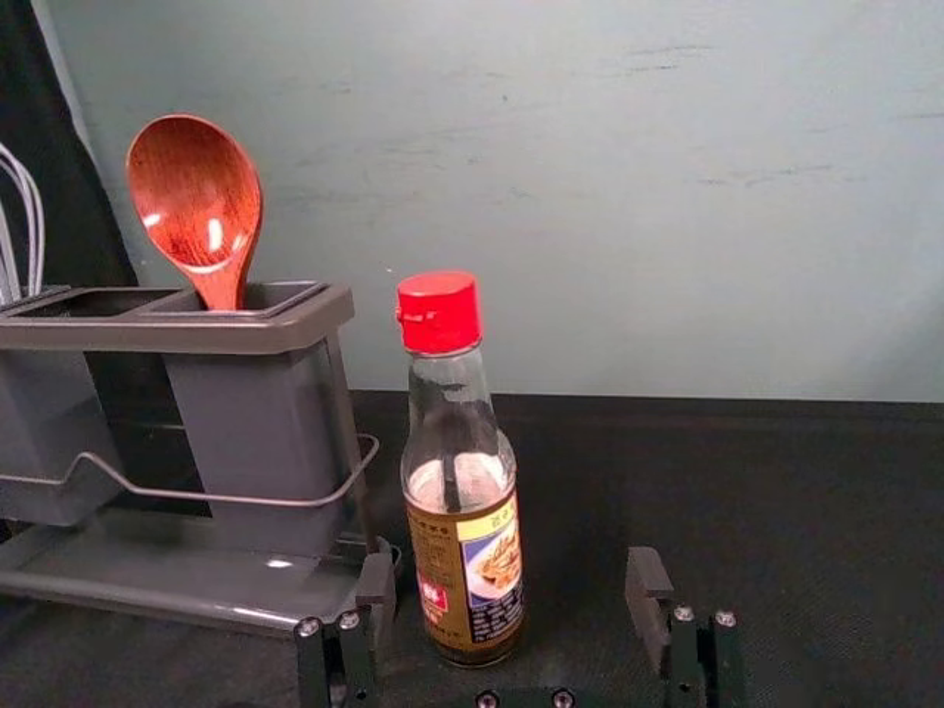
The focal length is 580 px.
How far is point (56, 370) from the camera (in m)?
0.291
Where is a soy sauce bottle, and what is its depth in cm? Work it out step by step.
Position in the image: (466, 552)
Edge pixels: (402, 471), (515, 464)
Size in the image = √((515 − 402)² + (471 − 464)²) = 113 px
Real size ≈ 4.7 cm
Depth = focal length × real size / size in the image = 580 × 4.7 / 113 = 24.1 cm
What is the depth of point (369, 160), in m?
0.762
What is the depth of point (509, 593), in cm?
25.7
